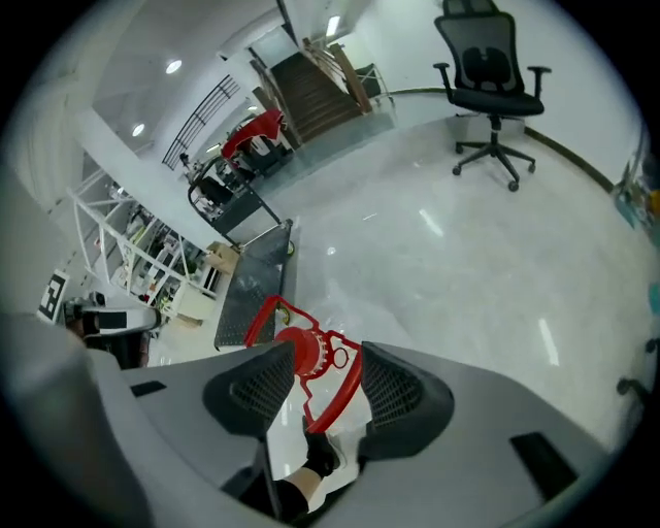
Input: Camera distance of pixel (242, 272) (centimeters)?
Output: ~114 centimeters
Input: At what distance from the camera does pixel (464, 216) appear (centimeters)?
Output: ~64 centimeters
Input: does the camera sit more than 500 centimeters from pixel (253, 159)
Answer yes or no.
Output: No
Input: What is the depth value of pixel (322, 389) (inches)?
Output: ~23 inches
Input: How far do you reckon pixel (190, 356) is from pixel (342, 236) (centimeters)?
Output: ~223 centimeters
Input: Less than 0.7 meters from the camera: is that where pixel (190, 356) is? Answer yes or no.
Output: No
